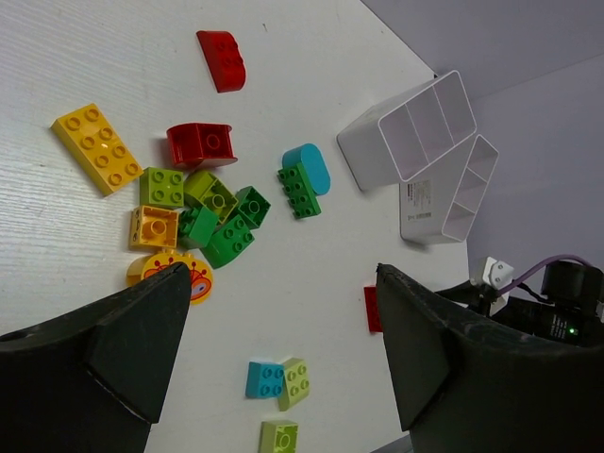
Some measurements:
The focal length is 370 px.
[request] Sweeping the rounded cyan lego at <307, 155> closer to the green hollow brick at <162, 186>: fingers go on which side of the rounded cyan lego at <307, 155>, right or left, in the camera view?
(A) left
(B) right
[reply] B
[request] Suppose the green hollow brick at <162, 186> leans over sideways onto the rounded cyan lego at <307, 155>. Which side of the green hollow brick at <162, 186> should be propped, left or right, camera's view?
(A) left
(B) right
[reply] B
